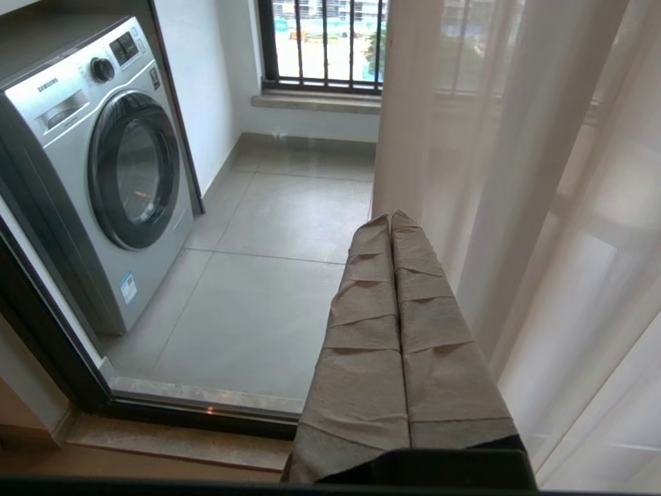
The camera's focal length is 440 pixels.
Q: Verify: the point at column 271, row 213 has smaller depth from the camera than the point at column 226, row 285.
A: no
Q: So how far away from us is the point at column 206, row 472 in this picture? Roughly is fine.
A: approximately 1.1 metres
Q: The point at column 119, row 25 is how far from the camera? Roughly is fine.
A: approximately 1.2 metres
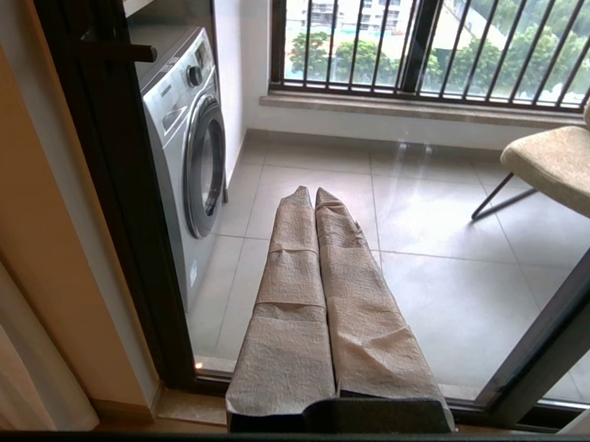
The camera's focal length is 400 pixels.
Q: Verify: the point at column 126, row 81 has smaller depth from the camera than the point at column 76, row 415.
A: yes
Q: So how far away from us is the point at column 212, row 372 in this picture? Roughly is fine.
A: approximately 1.2 metres
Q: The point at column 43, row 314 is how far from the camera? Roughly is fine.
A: approximately 0.8 metres
